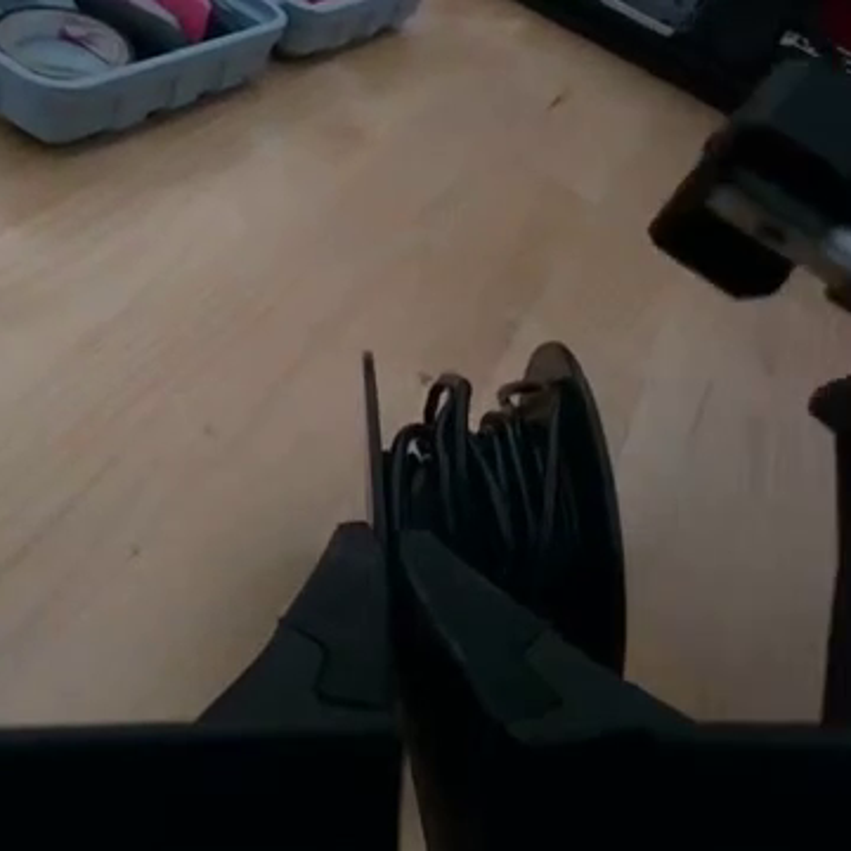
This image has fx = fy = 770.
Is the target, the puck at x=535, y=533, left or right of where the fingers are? Right.
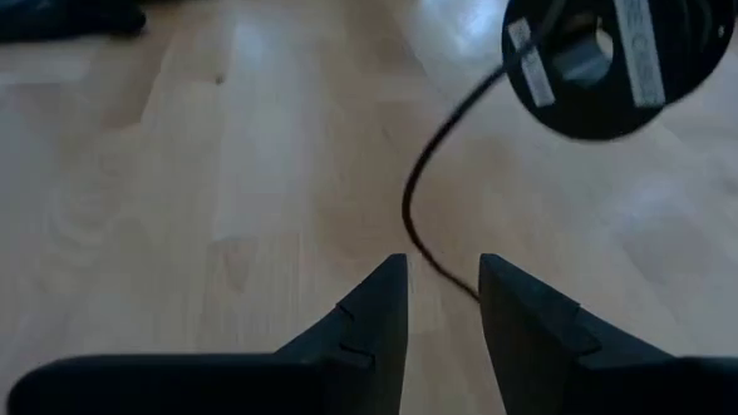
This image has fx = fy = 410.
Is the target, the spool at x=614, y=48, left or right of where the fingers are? Right.
